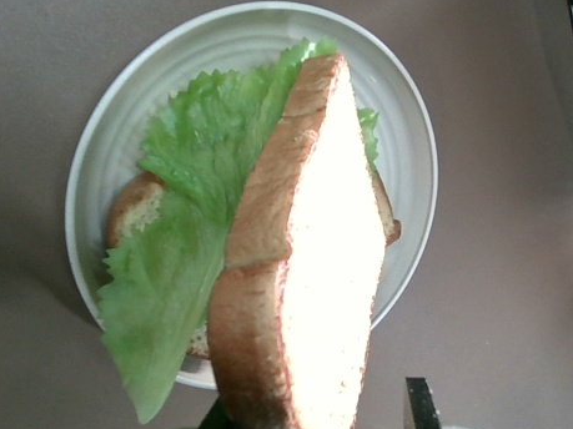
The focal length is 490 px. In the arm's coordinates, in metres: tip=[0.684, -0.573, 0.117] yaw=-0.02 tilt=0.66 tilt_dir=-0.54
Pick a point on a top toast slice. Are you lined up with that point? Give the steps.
Top toast slice: at (311, 289)
Where the gripper would land if it went straight down: (328, 402)
Offset right in the image ≈ -0.014 m
Offset up in the image ≈ 0.060 m
Image right, in the arm's axes = (cos(yaw), sin(yaw)) = (cos(-0.02), sin(-0.02)) = (1.000, -0.020)
Image up, in the arm's axes = (-sin(yaw), cos(yaw)) = (0.020, 1.000)
Move = offset right × image right + offset up × image up = -0.014 × (1.000, -0.020) + 0.060 × (0.020, 1.000) = (-0.013, 0.060) m
New position = tip + move = (0.684, -0.573) + (-0.013, 0.060) = (0.671, -0.513) m
Distance to move = √((-0.013)² + 0.060²) = 0.061 m
Lined up (within 0.02 m)? 0.061 ≥ 0.02, so no
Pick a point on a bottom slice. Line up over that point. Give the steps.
Bottom slice: at (137, 210)
Where the gripper would land if it went straight down: (328, 402)
Offset right in the image ≈ -0.033 m
Offset up in the image ≈ 0.049 m
Image right, in the arm's axes = (cos(yaw), sin(yaw)) = (cos(-0.02), sin(-0.02)) = (1.000, -0.020)
Image up, in the arm's axes = (-sin(yaw), cos(yaw)) = (0.020, 1.000)
Move = offset right × image right + offset up × image up = -0.033 × (1.000, -0.020) + 0.049 × (0.020, 1.000) = (-0.032, 0.050) m
New position = tip + move = (0.684, -0.573) + (-0.032, 0.050) = (0.652, -0.523) m
Distance to move = √((-0.032)² + 0.050²) = 0.059 m
Lined up before the move (within 0.02 m)? 0.059 ≥ 0.02, so no
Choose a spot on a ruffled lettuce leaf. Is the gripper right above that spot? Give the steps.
Ruffled lettuce leaf: at (194, 228)
Where the gripper would land if it went straight down: (328, 402)
Offset right in the image ≈ -0.016 m
Offset up in the image ≈ 0.043 m
Image right, in the arm's axes = (cos(yaw), sin(yaw)) = (cos(-0.02), sin(-0.02)) = (1.000, -0.020)
Image up, in the arm's axes = (-sin(yaw), cos(yaw)) = (0.020, 1.000)
Move = offset right × image right + offset up × image up = -0.016 × (1.000, -0.020) + 0.043 × (0.020, 1.000) = (-0.015, 0.043) m
New position = tip + move = (0.684, -0.573) + (-0.015, 0.043) = (0.669, -0.530) m
Distance to move = √((-0.015)² + 0.043²) = 0.046 m
Lined up (within 0.02 m)? 0.046 ≥ 0.02, so no
